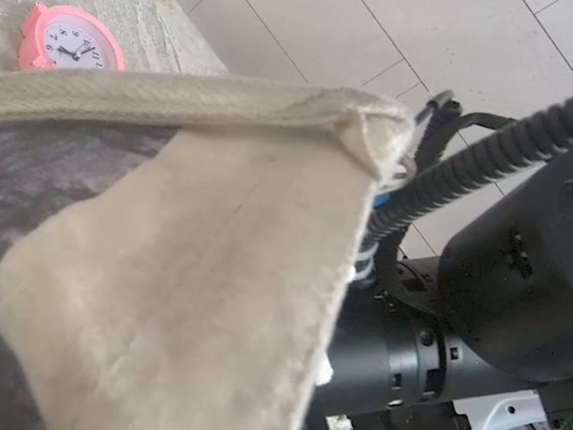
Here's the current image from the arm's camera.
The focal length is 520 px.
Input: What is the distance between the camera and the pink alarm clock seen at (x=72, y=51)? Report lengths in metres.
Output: About 0.488 m
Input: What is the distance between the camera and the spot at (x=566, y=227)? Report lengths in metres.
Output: About 0.182 m
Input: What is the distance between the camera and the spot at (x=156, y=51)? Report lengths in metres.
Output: About 0.621 m
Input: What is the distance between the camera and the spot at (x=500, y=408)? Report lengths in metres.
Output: About 0.252 m
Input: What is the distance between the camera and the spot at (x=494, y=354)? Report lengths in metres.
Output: About 0.214 m
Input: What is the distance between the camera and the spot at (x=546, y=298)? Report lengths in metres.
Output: About 0.184 m
